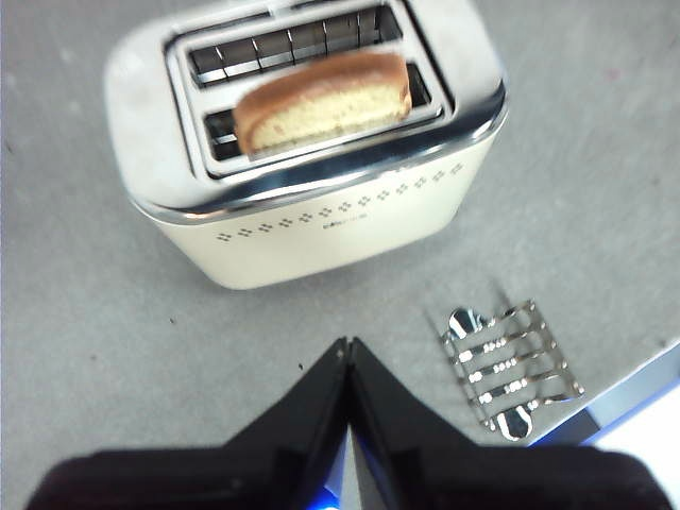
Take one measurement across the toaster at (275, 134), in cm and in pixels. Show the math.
Physical size: about 24.1 cm
Edges: (120, 174), (505, 77)
Apparent size = sqrt((505 - 120)^2 + (174 - 77)^2) = 397 px
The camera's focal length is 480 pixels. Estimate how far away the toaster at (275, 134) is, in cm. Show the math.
Depth = focal length * physical size / apparent size = 480 * 24.1 / 397 = 29.1 cm
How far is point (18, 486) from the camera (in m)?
0.393
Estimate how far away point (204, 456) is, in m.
0.057
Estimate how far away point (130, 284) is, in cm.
45.0
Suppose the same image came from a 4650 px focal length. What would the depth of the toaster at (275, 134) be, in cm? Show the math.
Depth = focal length * physical size / apparent size = 4650 * 24.1 / 397 = 282.3 cm
